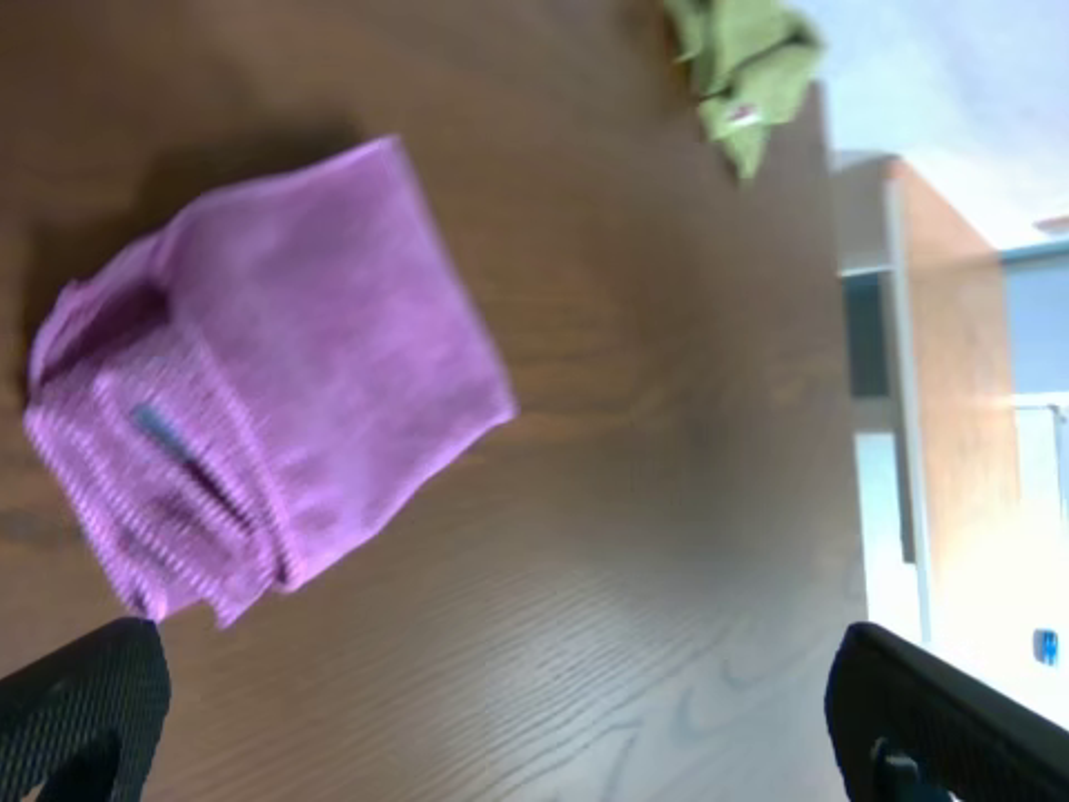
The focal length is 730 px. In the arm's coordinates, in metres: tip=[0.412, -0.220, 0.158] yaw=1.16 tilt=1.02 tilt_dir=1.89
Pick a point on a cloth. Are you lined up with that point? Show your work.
Cloth: pixel (270, 375)
Where the gripper would land if it went straight down: (28, 576)
Gap right in the image ≈ 0.042 m
Gap up in the image ≈ 0.057 m
Image right, in the arm's axes = (cos(yaw), sin(yaw)) = (cos(1.16), sin(1.16)) = (0.399, 0.917)
Image up, in the arm's axes = (-sin(yaw), cos(yaw)) = (-0.917, 0.399)
Move = gap right × image right + gap up × image up = 0.042 × (0.399, 0.917) + 0.057 × (-0.917, 0.399) = (-0.036, 0.061) m
Goal = tip + move = (0.412, -0.220) + (-0.036, 0.061) = (0.376, -0.159) m
Length of the move = √((-0.036)² + 0.061²) = 0.071 m
Lined up (within 0.02 m)? 0.071 ≥ 0.02, so no
